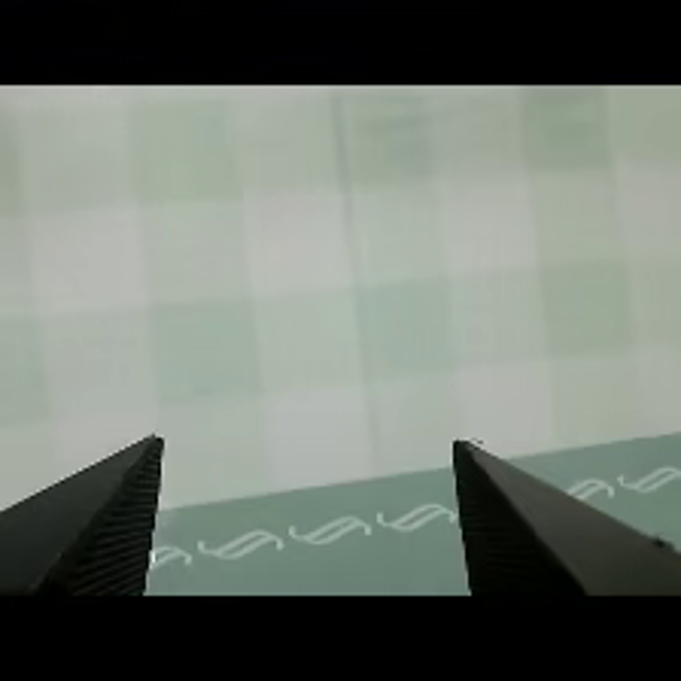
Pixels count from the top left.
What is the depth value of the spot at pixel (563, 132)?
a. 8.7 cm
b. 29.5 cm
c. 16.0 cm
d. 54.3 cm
b. 29.5 cm
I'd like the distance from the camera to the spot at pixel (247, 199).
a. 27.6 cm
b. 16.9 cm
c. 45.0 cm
a. 27.6 cm
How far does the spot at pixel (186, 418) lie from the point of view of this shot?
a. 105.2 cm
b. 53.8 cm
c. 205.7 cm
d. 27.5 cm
d. 27.5 cm
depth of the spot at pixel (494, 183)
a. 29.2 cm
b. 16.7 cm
a. 29.2 cm
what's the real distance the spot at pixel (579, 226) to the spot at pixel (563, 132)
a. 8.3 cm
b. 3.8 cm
b. 3.8 cm
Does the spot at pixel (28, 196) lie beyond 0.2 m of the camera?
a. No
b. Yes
b. Yes
